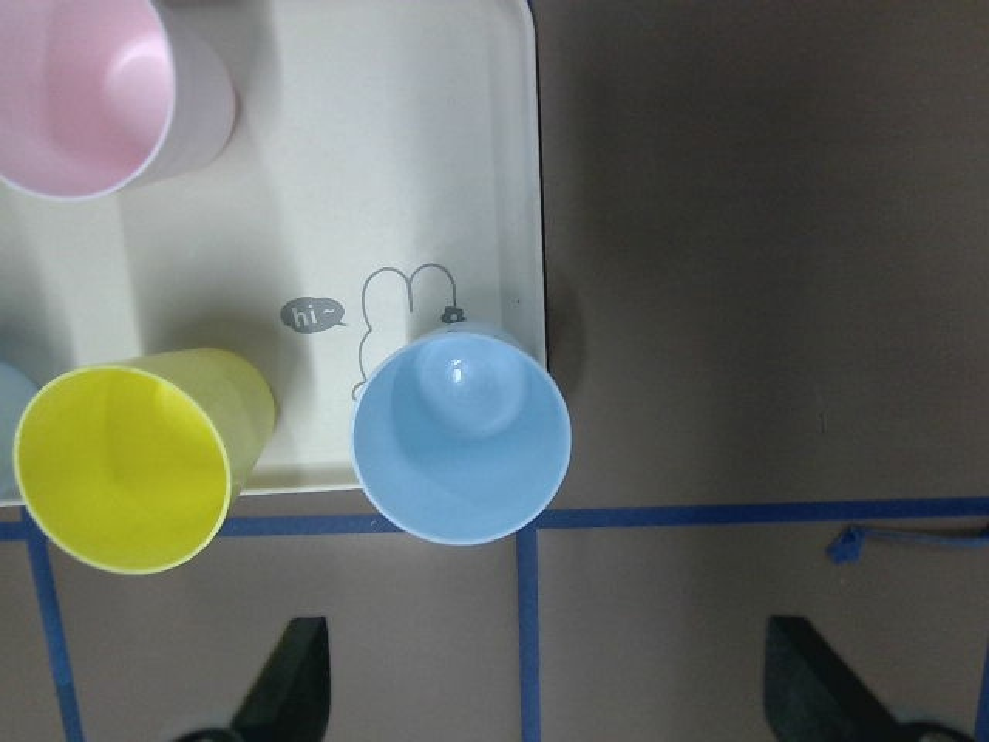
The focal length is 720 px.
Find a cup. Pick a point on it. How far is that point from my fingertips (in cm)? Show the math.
Where the fingertips would meet: at (553, 631), depth ≈ 16.0 cm
Cup: at (135, 452), depth ≈ 29.8 cm
Forward = object depth - fingertip depth = 29.8 - 16.0 = 13.8 cm
Right of the fingertips ≈ -16.4 cm
Down from the fingertips ≈ -2.5 cm
Straight-line distance = √(forward² + right² + down²) = √(13.8² + (-16.4)² + (-2.5)²) = 21.6 cm
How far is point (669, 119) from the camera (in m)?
0.301
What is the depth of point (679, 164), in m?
0.305
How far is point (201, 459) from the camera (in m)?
0.316
